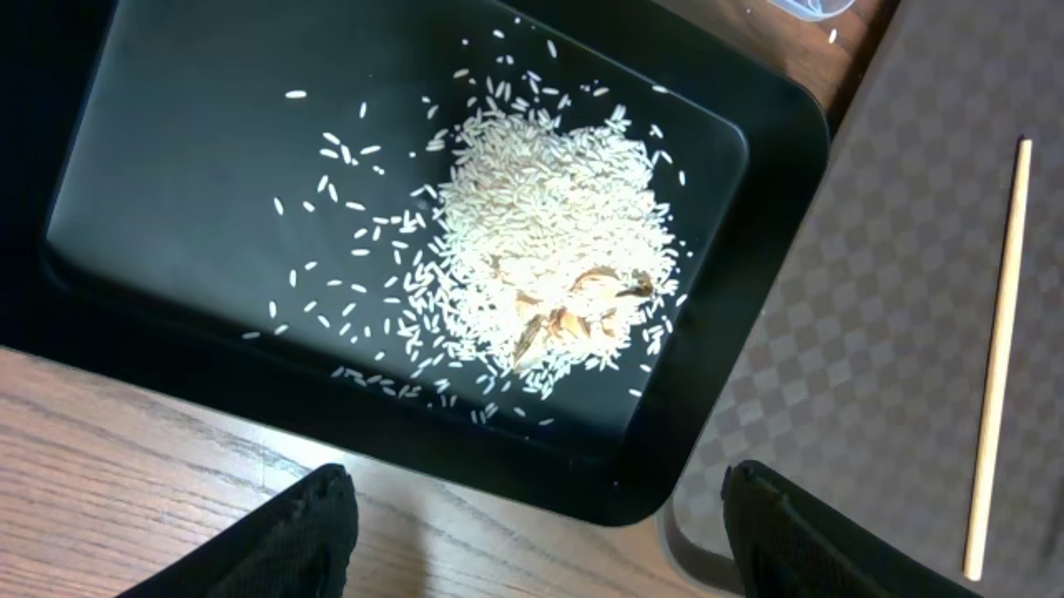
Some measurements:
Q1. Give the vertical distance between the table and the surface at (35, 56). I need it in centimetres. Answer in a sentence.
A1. The surface at (35, 56) is 1.6cm above the table.

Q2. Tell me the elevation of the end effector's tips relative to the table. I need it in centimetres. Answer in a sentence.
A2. The fingertips are 14.1cm off the table.

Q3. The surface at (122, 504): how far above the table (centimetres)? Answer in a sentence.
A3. Measured up from the table, the surface at (122, 504) is at 0.0cm.

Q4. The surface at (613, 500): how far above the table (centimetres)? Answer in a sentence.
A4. Relative to the table, the height of the surface at (613, 500) is 2.8cm.

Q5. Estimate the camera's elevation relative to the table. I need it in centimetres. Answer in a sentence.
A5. The lens's height over the table is 22.6cm.

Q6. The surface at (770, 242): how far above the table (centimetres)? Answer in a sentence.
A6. The surface at (770, 242) is 2.3cm above the table.

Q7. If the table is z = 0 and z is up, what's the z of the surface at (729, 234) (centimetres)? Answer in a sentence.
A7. Relative to the table, the height of the surface at (729, 234) is 0.0cm.

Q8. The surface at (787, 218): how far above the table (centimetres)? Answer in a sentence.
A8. Relative to the table, the height of the surface at (787, 218) is 2.6cm.

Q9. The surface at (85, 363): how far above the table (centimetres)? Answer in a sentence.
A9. The surface at (85, 363) is 3.8cm above the table.

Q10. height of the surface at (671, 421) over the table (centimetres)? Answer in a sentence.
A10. Relative to the table, the height of the surface at (671, 421) is 1.9cm.

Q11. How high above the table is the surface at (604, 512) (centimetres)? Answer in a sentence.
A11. The surface at (604, 512) is 3.5cm above the table.

